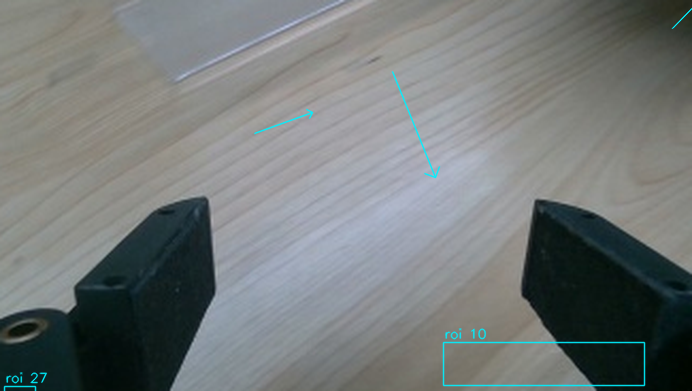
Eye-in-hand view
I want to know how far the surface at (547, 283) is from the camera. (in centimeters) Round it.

11

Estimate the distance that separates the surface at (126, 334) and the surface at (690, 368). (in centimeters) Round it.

9

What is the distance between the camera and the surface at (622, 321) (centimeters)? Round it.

8

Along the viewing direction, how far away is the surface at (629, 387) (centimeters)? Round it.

8

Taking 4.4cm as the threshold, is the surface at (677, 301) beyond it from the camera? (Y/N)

Y

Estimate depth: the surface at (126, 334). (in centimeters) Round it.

7

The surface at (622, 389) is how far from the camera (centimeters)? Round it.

8

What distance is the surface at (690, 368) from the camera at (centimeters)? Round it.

8

